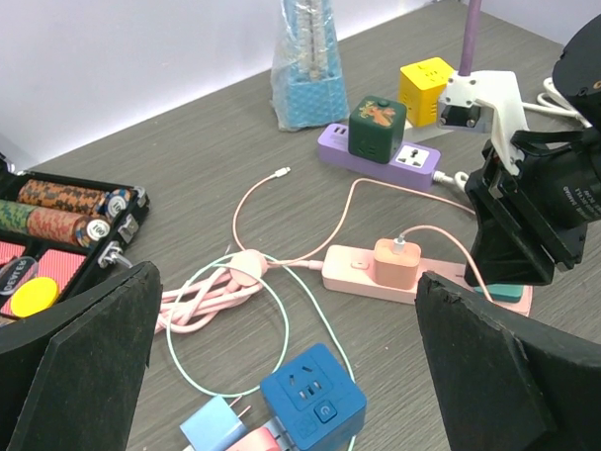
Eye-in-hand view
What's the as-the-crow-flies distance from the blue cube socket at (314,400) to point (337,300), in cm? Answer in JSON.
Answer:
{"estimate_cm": 15.9}
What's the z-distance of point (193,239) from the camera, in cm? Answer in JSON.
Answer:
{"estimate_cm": 52.6}
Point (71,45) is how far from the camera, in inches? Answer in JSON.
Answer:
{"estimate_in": 23.6}
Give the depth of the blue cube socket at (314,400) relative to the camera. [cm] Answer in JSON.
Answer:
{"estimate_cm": 30.4}
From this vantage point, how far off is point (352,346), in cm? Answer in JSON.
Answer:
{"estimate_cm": 41.9}
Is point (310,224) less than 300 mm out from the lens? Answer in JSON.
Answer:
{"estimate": false}
